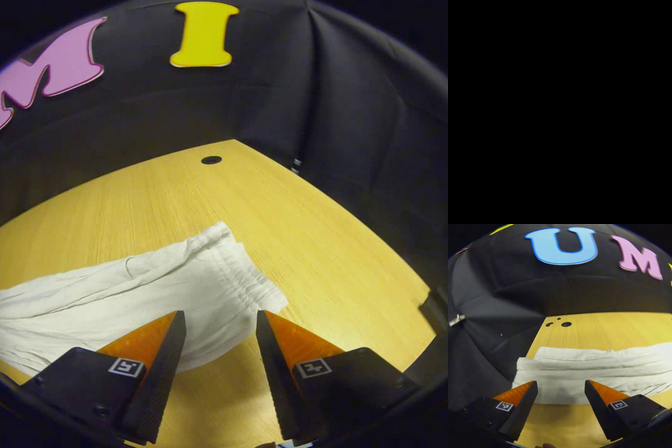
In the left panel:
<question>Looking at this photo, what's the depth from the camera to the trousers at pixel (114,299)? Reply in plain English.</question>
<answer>Looking through the camera, the trousers at pixel (114,299) is about 20.6cm away.</answer>
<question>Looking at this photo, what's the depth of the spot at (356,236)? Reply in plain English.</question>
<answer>Looking through the camera, the spot at (356,236) is about 27.5cm away.</answer>
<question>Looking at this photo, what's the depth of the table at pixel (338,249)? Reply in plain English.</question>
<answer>Looking through the camera, the table at pixel (338,249) is about 25.9cm away.</answer>
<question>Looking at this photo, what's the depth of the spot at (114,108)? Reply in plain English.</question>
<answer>Looking through the camera, the spot at (114,108) is about 35.7cm away.</answer>
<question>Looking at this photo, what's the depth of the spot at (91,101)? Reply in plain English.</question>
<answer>Looking through the camera, the spot at (91,101) is about 30.3cm away.</answer>
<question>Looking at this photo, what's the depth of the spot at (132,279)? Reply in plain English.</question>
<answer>Looking through the camera, the spot at (132,279) is about 22.6cm away.</answer>
